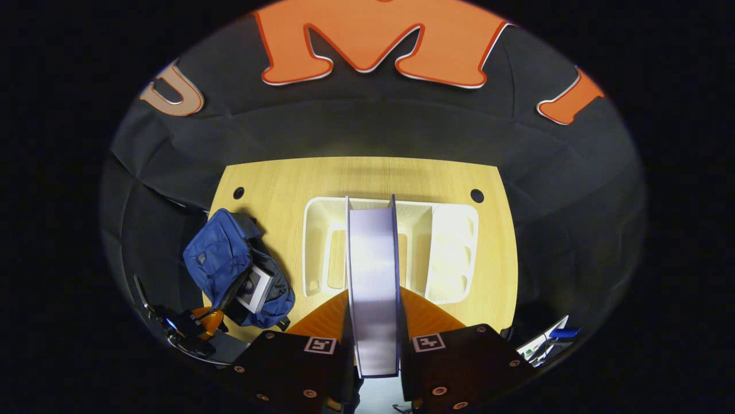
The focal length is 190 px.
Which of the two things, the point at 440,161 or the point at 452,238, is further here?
the point at 440,161

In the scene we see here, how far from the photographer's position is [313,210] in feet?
1.23

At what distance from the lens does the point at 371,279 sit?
12.4 cm

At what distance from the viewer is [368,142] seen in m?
0.48

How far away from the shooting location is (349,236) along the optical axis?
13.6 cm

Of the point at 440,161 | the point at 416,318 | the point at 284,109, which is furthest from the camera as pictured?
the point at 440,161

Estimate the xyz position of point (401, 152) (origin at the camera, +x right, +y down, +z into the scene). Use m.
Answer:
(0.104, -0.209, 0.546)

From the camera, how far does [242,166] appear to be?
61.6cm

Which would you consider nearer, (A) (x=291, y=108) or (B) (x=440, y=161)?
(A) (x=291, y=108)

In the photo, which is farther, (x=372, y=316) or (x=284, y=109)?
(x=284, y=109)

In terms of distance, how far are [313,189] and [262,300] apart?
0.41 metres

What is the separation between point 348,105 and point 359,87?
0.06 m

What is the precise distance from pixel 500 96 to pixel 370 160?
0.45 meters

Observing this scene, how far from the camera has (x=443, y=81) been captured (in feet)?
0.71

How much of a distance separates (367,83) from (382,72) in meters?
0.04

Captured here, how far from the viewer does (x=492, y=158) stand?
1.659 ft

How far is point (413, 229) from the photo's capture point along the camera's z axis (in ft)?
1.58

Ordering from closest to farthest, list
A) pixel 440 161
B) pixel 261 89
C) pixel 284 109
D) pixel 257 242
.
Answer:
pixel 261 89 < pixel 284 109 < pixel 257 242 < pixel 440 161

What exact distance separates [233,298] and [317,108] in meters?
0.61

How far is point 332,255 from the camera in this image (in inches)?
19.38

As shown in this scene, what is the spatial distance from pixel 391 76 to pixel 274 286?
61.5 centimetres

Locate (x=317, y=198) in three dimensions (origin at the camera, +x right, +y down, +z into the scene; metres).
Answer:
(-0.099, -0.029, 0.353)

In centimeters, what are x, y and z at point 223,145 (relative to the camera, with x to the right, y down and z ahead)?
(-46.1, -24.0, 41.7)
